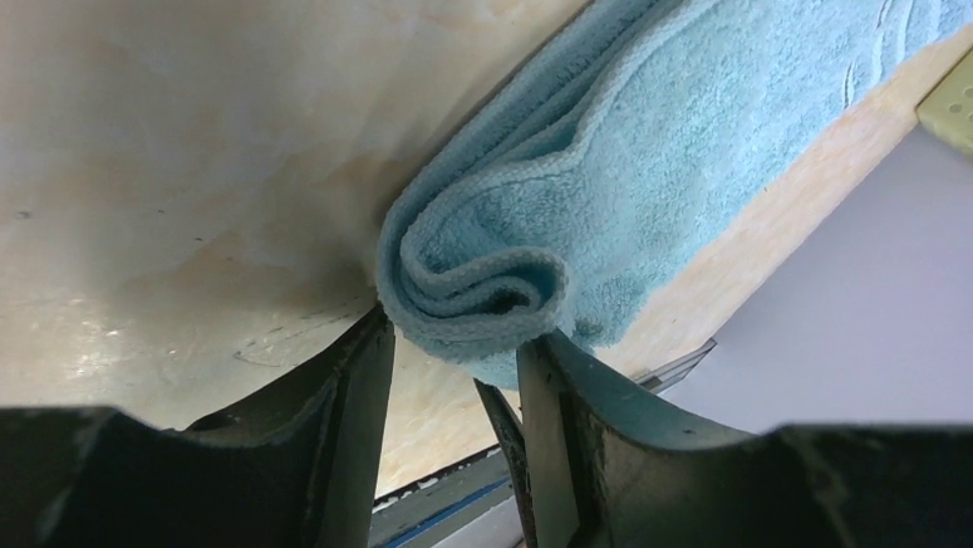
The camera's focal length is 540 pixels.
Input: Must the end effector translate rightward to align with the light blue towel @ (664, 108)? Yes or no?
Output: yes
Input: Robot, how far forward along the gripper's axis is the light blue towel @ (664, 108) from your fingertips, in mm?
Output: 38
